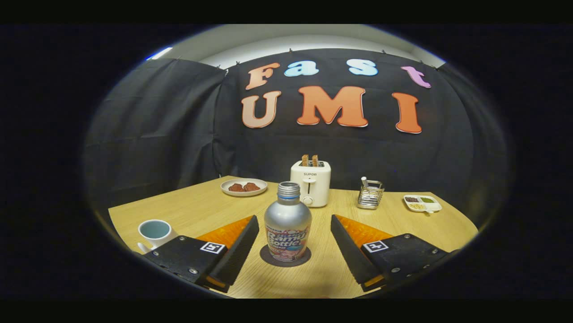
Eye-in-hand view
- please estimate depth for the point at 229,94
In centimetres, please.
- That's 84.6 centimetres.
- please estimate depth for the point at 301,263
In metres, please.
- It's about 0.217 metres away.
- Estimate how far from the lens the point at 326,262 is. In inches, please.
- I'd estimate 8.5 inches.
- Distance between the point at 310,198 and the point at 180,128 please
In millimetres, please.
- Straight line: 831 millimetres.
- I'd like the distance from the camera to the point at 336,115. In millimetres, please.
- The depth is 652 millimetres.
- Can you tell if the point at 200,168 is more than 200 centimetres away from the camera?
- No
